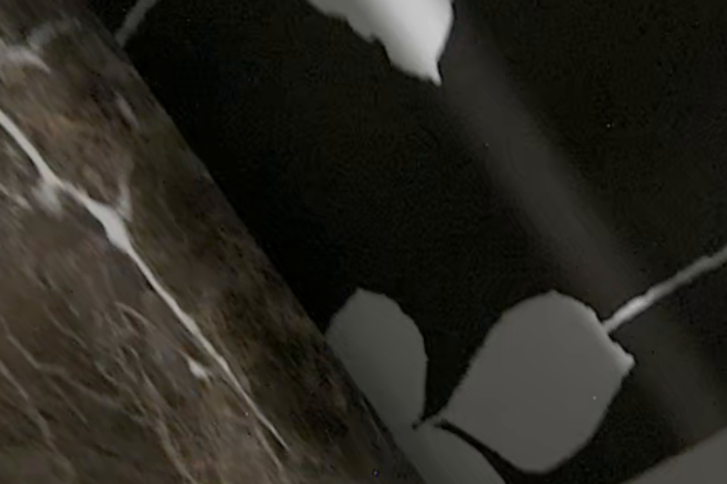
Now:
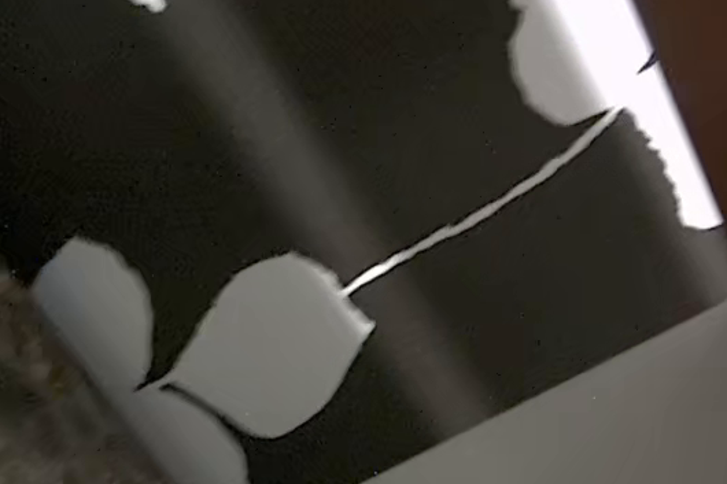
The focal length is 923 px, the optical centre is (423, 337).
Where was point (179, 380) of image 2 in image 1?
[450, 417]
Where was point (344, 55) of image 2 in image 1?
[604, 103]
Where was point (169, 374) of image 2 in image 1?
[442, 412]
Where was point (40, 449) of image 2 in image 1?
[345, 468]
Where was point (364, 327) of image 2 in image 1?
[625, 360]
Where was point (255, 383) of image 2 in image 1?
[521, 418]
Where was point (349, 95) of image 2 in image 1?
[608, 140]
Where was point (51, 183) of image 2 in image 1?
[340, 240]
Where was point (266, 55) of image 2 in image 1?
[531, 110]
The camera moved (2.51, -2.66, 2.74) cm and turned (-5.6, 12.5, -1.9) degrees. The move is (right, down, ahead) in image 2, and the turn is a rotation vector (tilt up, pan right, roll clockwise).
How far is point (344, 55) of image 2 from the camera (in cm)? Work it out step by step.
In image 1: (604, 103)
Lens distortion: small, but non-square pixels can throw off triangulation
Estimated depth: about 35.5 cm
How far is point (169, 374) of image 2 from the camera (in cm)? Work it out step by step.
In image 1: (442, 412)
Lens distortion: small
Corrected for the turn = (442, 412) rotated by (5.6, -12.5, 1.9) degrees = (237, 319)
Parallax in x = 237 - 169 = 68 px
Pixels from centre = 237 - 423 = -186 px
Depth = (focal length * move right - pixels from centre * move ahead) / parallax = (923 * 2.51 - (-186) * 2.74) / 68 = (2316.73 - (-509.64)) / 68 = 2826.37 / 68 = 41.6 cm
